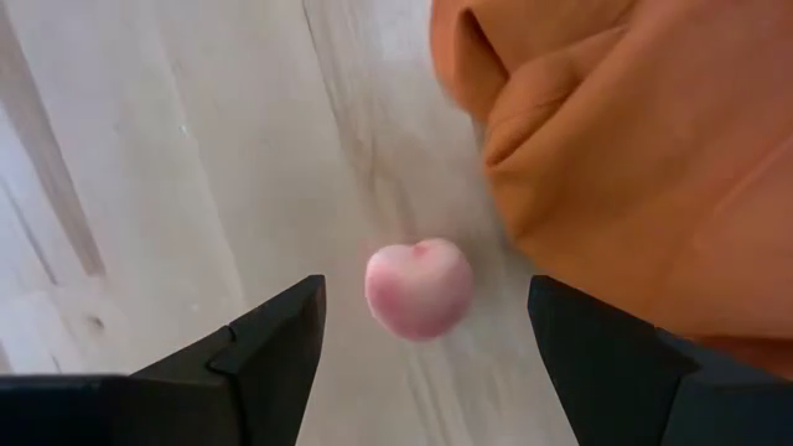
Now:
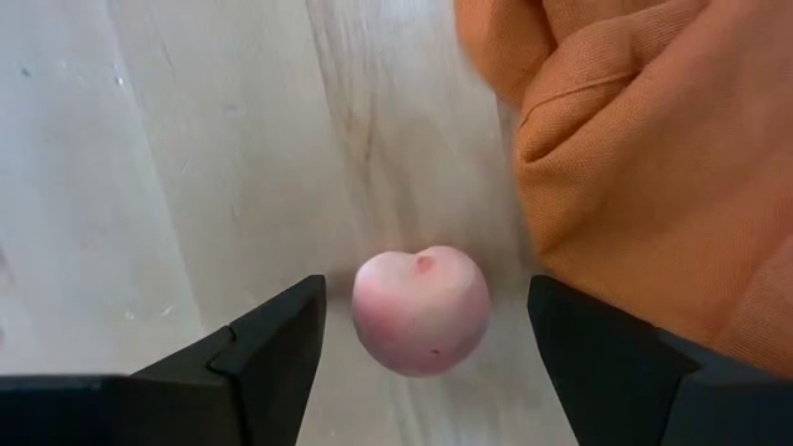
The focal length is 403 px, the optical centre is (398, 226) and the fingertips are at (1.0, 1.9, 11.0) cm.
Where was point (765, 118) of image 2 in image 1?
[689, 119]
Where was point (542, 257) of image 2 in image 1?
[516, 241]
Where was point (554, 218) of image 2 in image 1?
[520, 210]
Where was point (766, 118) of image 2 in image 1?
[691, 119]
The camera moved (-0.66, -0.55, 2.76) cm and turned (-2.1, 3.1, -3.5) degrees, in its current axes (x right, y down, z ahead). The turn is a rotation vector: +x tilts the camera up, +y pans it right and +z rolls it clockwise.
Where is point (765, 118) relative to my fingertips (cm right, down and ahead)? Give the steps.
Match in image 1: (689, 119)
Lens distortion: small
Corrected for the turn = (689, 119) rotated by (2.1, -3.1, 3.5) degrees = (666, 124)
Disparity in x = 666 - 765 = -99 px
Pixels from centre = 666 - 398 = 268 px
Depth = (focal length × move right - pixels from centre × move ahead) / disparity = (403 × (-0.66) - 268 × 2.76) / (-99) = (-265.98 - 739.68) / (-99) = -1005.66 / (-99) = 10.2 cm
Right of the camera = (x - centre x) × depth / focal length = (765 - 398) × 10.2 / 403 = 9.3 cm
Down from the camera = (y - centre y) × depth / focal length = (118 - 226) × 10.2 / 403 = -2.7 cm
Offset = (right, down, depth) - fingertips = (9.3, -2.7, 10.2) - (1.0, 1.9, 11.0) = (8.3, -4.6, -0.8) cm
Between the fingers? no
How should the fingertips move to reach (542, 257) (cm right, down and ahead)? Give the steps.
Match in image 1: (516, 241)
Lens distortion: small
Corrected for the turn = (516, 241) rotated by (2.1, -3.1, 3.5) degrees = (492, 233)
Disparity in x = 492 - 542 = -50 px
Pixels from centre = 492 - 398 = 94 px
Depth = (focal length × move right - pixels from centre × move ahead) / disparity = (403 × (-0.66) - 94 × 2.76) / (-50) = (-265.98 - 259.44) / (-50) = -525.42 / (-50) = 10.5 cm
Right of the camera = (x - centre x) × depth / focal length = (542 - 398) × 10.5 / 403 = 3.8 cm
Down from the camera = (y - centre y) × depth / focal length = (257 - 226) × 10.5 / 403 = 0.8 cm
Offset = (right, down, depth) - fingertips = (3.8, 0.8, 10.5) - (1.0, 1.9, 11.0) = (2.8, -1.1, -0.5) cm
Between the fingers? maybe
